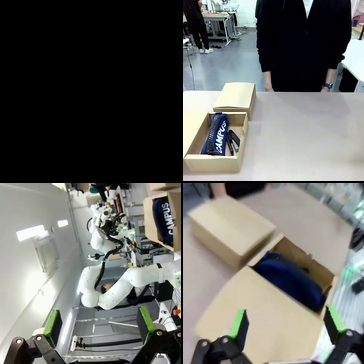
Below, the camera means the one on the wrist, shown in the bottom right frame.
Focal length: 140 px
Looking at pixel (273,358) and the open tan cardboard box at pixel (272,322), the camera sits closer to pixel (273,358).
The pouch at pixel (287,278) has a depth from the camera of thirty-six centimetres.
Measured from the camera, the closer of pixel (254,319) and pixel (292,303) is pixel (254,319).
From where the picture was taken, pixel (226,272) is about forty centimetres away.
